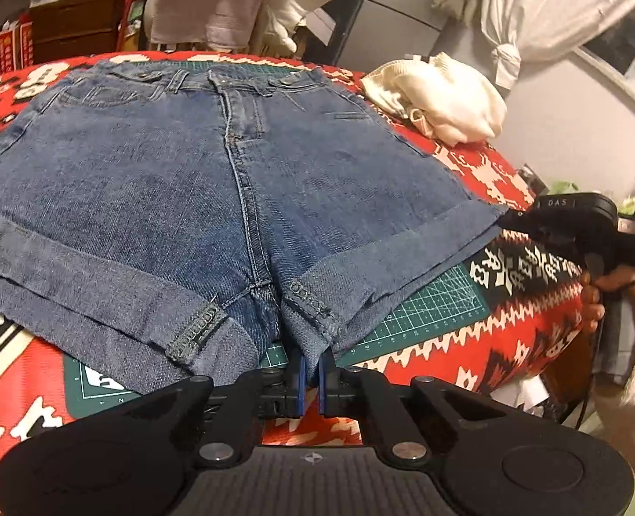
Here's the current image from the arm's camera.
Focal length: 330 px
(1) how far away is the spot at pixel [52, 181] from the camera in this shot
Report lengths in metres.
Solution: about 0.175m
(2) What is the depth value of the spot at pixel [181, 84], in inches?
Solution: about 11.9in
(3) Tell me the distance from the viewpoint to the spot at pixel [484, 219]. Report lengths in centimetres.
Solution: about 30.3cm
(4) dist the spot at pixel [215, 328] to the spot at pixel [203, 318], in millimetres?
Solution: about 7mm
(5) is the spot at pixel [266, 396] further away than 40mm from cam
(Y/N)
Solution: Y
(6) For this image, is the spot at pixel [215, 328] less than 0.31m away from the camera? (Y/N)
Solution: Y
